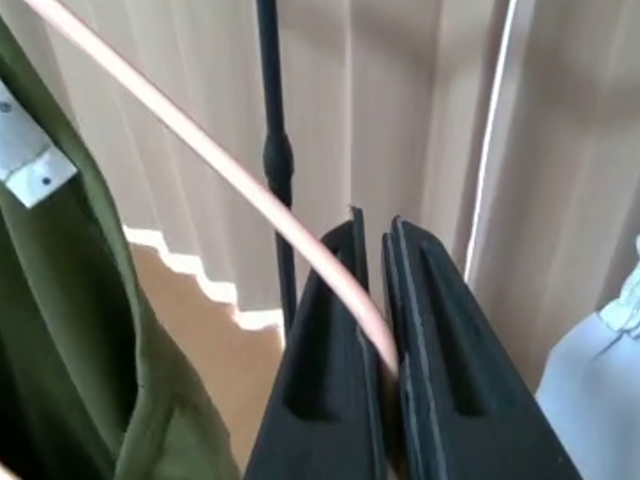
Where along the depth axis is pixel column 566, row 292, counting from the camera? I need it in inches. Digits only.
31
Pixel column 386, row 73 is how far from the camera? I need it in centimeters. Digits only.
72
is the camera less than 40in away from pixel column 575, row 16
yes
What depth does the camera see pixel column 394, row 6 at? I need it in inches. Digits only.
26
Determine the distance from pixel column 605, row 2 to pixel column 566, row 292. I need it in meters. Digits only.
0.39
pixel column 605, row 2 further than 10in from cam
yes
